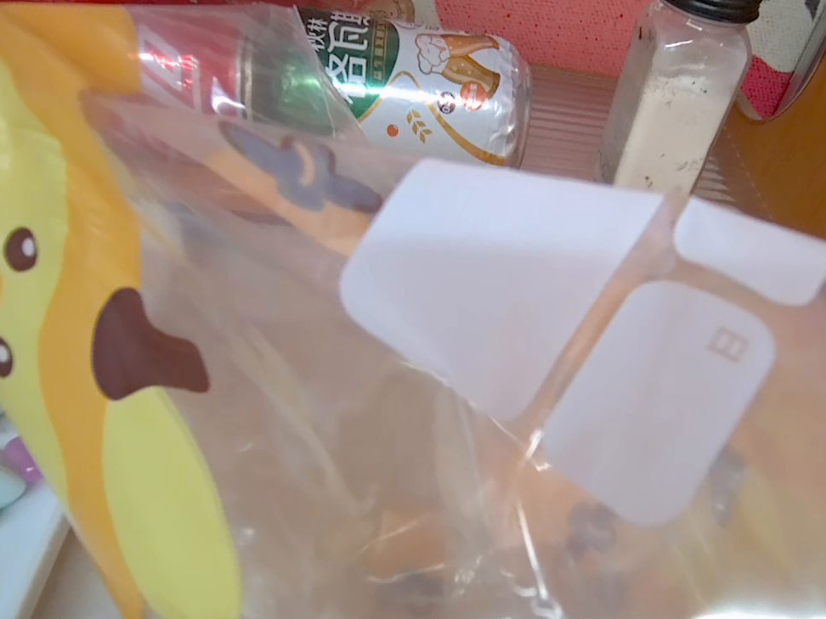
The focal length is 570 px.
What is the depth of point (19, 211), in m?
0.12
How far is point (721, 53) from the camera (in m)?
0.24
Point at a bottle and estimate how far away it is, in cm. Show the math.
Location: (685, 68)
Opposite edges: (628, 53), (737, 89)
Apparent span = sqrt((737 - 628)^2 + (89 - 53)^2) = 115 px
Real span ≈ 4.9 cm
Depth = focal length * real span / apparent span = 570 * 4.9 / 115 = 24.3 cm
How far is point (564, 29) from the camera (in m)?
0.41
